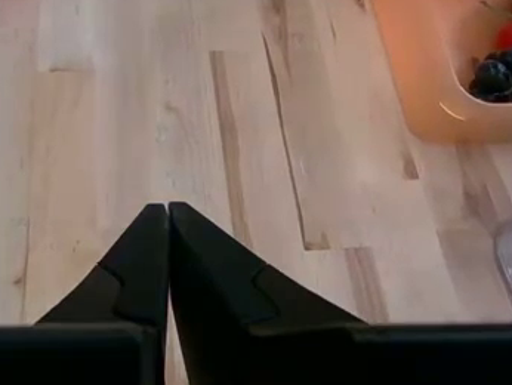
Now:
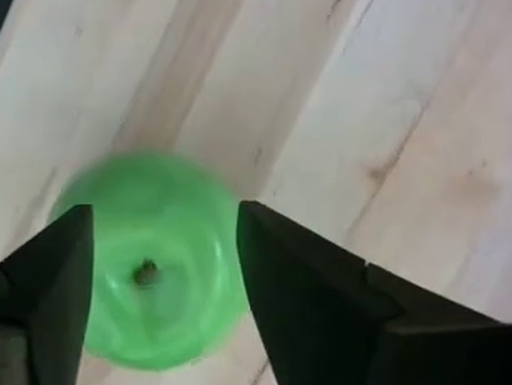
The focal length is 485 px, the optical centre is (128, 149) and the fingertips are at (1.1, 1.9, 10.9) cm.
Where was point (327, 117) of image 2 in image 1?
out of view
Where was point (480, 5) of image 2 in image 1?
[30, 160]
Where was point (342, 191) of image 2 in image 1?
[3, 303]
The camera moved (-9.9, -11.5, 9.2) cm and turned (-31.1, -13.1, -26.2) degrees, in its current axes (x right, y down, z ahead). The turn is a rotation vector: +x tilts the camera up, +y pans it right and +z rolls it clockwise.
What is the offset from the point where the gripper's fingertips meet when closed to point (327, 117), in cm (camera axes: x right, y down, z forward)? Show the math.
In image 1: out of view, so can't triangulate
Estimated depth ≈ 21.1 cm
Right of the camera = (x − centre x) × depth ÷ focal length = (327 − 128) × 21.1 ÷ 485 = 8.7 cm
Down from the camera = (y − centre y) × depth ÷ focal length = (117 − 149) × 21.1 ÷ 485 = -1.4 cm
From the fingertips = (right, down, depth) − fingertips = (8.7, -1.4, 21.1) − (1.1, 1.9, 10.9) = (7.6, -3.3, 10.2) cm
Between the fingers? no
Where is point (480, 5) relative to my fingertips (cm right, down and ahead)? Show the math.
In image 1: (30, 160)
Lens distortion: small
Without the rotation = (30, 160) rotated by (31.1, 13.1, 26.2) degrees = (207, -144)
Parallax in x = 207 − 480 = -273 px
Pixels from centre = 207 − 128 = 79 px
Depth = (focal length × move right − pixels from centre × move ahead) ÷ parallax = (485 × (-9.9) − 79 × 9.2) ÷ (-273) = (-4801.5 − 726.8) ÷ (-273) = -5528.3 ÷ (-273) = 20.3 cm
Right of the camera ≈ 14.9 cm
Down from the camera ≈ -6.1 cm
From the fingertips = (right, down, depth) − fingertips = (14.9, -6.1, 20.3) − (1.1, 1.9, 10.9) = (13.8, -8.0, 9.4) cm
Between the fingers? no
